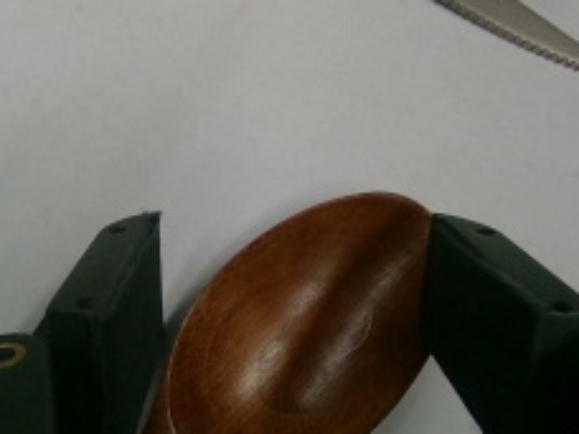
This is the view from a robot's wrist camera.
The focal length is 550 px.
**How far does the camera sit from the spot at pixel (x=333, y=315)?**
0.093 metres

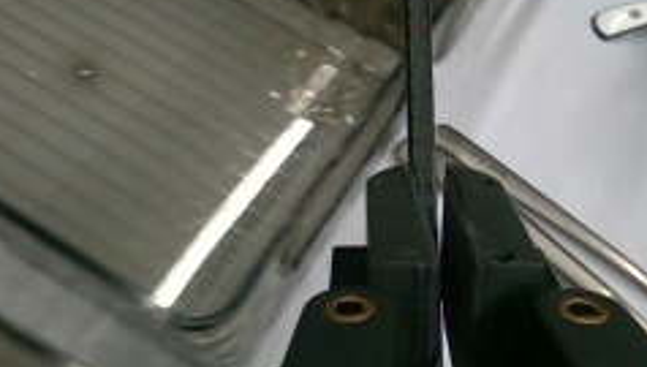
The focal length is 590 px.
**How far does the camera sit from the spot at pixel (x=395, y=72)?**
0.274 metres

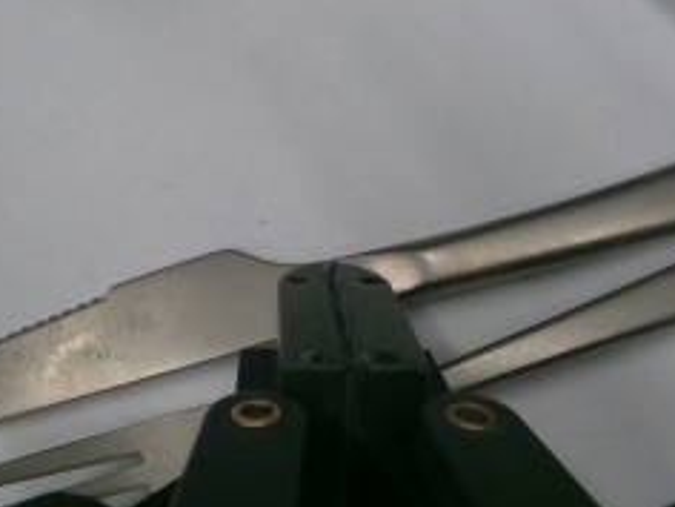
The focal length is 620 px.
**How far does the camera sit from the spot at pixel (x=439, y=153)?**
0.130 metres

